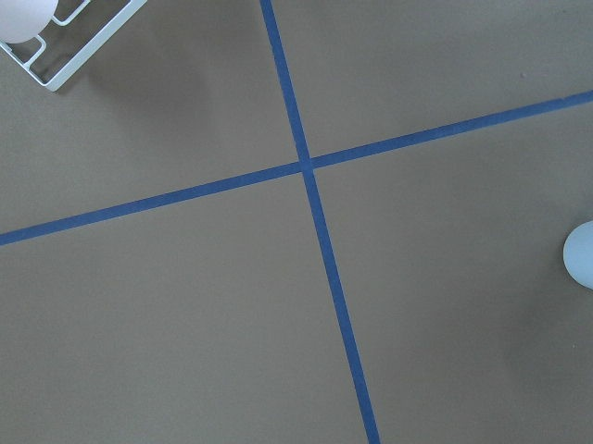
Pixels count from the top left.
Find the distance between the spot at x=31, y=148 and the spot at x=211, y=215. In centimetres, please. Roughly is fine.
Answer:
~17 centimetres
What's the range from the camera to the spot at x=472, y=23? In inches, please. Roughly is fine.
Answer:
~15 inches
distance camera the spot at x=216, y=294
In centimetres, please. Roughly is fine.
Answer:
~38 centimetres
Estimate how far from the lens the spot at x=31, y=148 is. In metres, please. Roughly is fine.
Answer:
~0.39 metres
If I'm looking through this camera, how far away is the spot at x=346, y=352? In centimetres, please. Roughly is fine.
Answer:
~37 centimetres
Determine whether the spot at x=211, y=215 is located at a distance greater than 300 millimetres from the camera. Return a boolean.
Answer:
true
